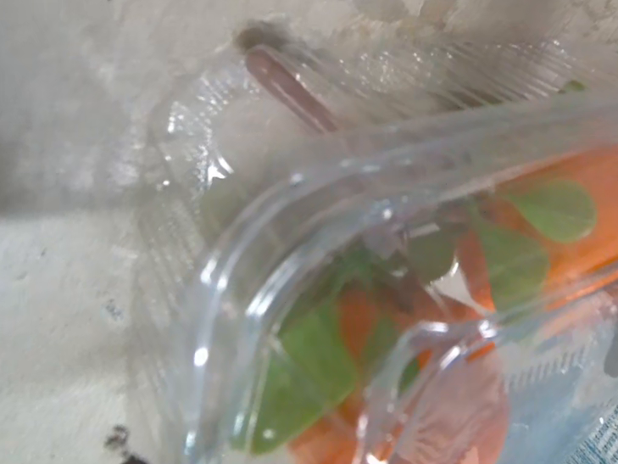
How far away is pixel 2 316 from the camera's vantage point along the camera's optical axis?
12.6 centimetres

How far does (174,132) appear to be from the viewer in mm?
118

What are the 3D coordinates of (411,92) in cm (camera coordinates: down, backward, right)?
(-3.2, -13.7, 2.5)

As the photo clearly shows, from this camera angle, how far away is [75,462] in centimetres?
16.6

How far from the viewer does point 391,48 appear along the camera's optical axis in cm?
13.4

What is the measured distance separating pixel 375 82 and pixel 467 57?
0.114 feet

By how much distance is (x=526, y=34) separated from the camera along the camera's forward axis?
0.16 m

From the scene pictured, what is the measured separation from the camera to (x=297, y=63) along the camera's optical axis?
12.1 centimetres

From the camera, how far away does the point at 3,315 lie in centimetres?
12.6

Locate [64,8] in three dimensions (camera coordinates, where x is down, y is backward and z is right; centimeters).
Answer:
(-3.2, -9.4, -3.6)

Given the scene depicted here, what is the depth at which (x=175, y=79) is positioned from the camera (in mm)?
111

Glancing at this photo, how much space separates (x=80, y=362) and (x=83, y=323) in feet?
0.04

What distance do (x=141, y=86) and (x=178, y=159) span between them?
0.02m

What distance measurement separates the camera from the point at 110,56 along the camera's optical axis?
103 mm

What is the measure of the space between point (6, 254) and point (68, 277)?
0.044 feet

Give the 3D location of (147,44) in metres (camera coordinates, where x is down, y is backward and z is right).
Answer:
(-0.031, -0.104, -0.027)
